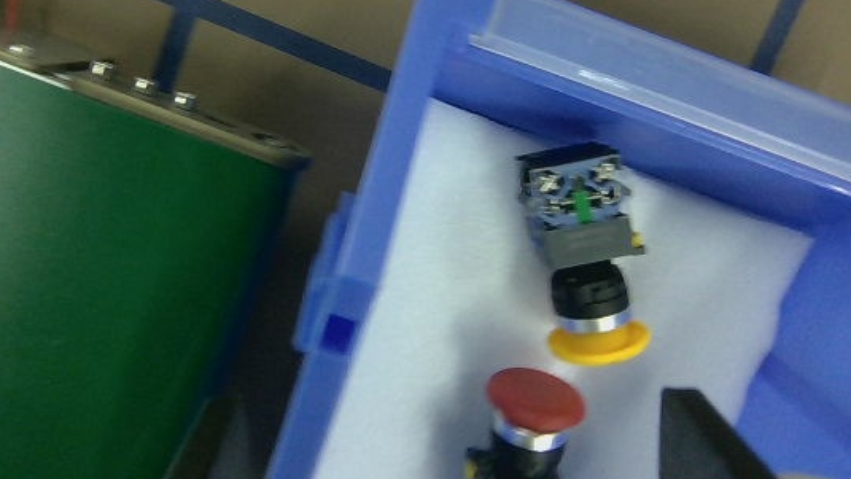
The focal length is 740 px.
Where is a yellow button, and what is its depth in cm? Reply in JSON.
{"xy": [597, 342], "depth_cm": 28.5}
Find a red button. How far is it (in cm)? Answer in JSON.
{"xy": [535, 400], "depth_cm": 28.2}
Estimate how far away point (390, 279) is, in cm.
29.9
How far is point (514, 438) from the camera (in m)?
0.280
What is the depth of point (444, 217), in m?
0.296
